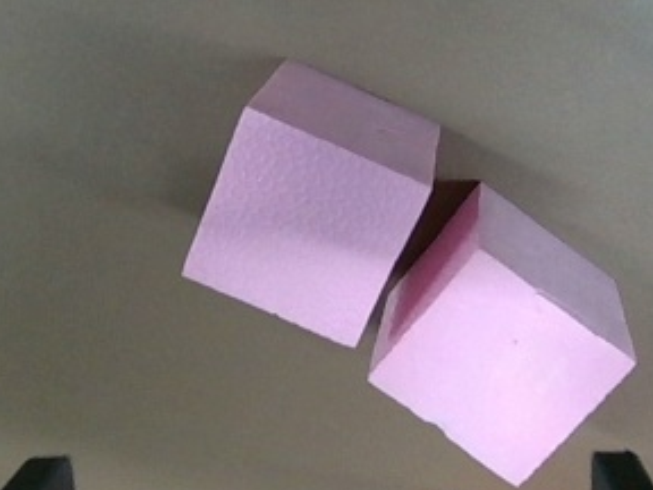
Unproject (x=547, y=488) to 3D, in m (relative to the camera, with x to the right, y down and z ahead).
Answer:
(0.089, 0.097, 0.357)

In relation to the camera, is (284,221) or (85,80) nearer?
(284,221)

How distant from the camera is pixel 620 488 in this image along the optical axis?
0.135m

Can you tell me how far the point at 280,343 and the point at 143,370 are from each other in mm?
60

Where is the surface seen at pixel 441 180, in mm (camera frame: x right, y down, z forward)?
(42, -24, 315)

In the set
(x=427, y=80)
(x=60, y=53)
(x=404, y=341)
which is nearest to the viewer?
(x=404, y=341)

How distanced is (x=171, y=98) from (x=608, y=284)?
172mm

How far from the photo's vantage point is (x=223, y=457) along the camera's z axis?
0.382 meters

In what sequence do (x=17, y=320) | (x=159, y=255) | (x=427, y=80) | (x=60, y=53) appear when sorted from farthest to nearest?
(x=17, y=320) > (x=159, y=255) > (x=60, y=53) > (x=427, y=80)

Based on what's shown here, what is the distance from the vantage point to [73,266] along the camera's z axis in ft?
1.180

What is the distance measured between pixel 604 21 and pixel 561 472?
0.179 m

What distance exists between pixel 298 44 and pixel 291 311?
0.096m

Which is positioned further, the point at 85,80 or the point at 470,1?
the point at 85,80

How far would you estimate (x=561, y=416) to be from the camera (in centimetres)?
27.5

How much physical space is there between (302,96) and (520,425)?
124mm

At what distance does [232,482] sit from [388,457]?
6.9 centimetres

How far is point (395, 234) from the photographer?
0.259 metres

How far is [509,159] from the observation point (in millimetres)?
307

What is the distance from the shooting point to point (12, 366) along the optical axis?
385 millimetres

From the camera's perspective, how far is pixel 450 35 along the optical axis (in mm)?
293

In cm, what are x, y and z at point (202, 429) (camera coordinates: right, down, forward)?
(-5.0, 7.5, 37.8)

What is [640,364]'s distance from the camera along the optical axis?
327mm

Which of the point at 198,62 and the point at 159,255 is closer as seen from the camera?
the point at 198,62
